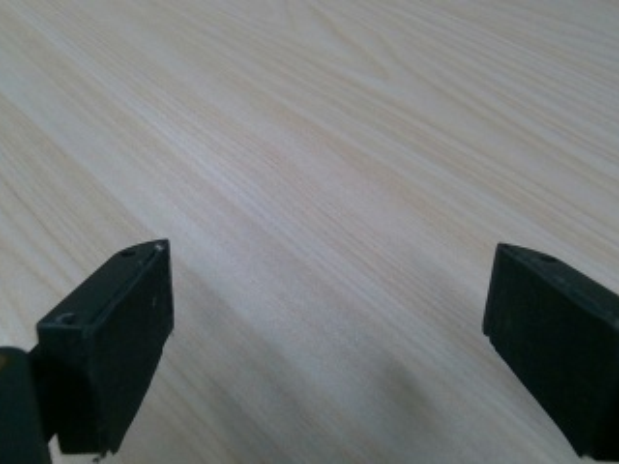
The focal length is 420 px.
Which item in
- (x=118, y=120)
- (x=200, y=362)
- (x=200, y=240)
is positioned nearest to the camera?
(x=200, y=362)

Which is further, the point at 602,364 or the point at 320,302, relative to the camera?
the point at 320,302

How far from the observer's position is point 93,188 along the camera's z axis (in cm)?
14.4

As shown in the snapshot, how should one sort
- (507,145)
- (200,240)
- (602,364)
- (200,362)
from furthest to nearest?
(507,145) → (200,240) → (200,362) → (602,364)

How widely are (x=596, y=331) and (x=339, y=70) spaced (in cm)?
16.2

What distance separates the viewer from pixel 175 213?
0.14 metres

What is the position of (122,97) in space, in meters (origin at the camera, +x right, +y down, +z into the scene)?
(-0.078, -0.056, 0.171)

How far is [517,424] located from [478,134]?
11.9 centimetres

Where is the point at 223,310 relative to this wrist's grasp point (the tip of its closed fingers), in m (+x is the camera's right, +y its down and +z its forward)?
(-0.029, 0.017, 0.014)

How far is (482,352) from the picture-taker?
0.13m

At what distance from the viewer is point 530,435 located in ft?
0.39

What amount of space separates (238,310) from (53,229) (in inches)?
2.66

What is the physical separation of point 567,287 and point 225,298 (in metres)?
0.09

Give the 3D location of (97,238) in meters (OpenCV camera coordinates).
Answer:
(-0.069, 0.002, 0.134)

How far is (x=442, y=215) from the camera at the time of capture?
0.16 m

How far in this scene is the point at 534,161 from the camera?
18.2cm

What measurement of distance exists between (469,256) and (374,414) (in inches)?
2.59

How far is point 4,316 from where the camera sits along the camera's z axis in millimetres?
116

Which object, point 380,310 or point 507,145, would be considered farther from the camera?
point 507,145

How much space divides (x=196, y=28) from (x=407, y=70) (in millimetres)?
106

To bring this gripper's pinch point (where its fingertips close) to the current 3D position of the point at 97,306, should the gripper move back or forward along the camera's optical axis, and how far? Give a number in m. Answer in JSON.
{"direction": "back", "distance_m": 0.051}

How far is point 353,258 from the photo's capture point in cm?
14.3

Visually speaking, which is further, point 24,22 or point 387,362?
point 24,22

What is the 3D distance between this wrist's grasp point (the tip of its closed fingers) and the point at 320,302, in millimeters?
25

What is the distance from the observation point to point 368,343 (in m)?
0.13

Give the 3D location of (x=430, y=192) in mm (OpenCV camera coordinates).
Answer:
(46, -15, 164)

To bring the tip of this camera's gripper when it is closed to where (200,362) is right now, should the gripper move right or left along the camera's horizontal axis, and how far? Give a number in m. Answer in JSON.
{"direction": "left", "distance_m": 0.034}
